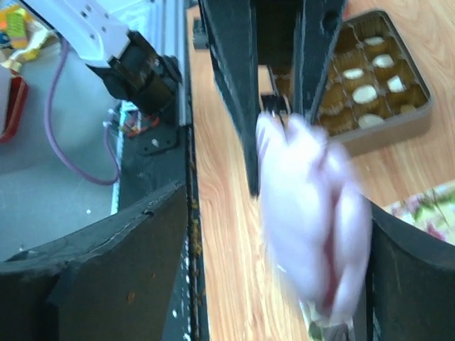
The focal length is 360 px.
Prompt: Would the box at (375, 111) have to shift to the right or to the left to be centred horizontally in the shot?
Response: left

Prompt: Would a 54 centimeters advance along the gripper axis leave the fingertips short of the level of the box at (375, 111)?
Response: nope

